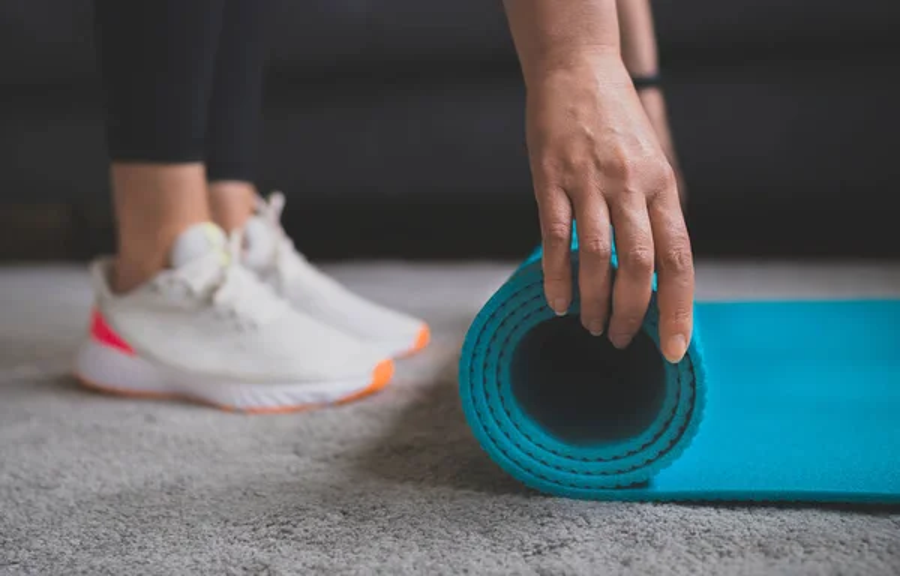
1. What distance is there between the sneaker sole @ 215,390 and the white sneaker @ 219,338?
0.043 metres
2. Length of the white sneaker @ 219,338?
0.249 metres
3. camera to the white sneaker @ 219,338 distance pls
1.027 metres
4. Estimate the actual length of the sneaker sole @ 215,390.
0.257 metres
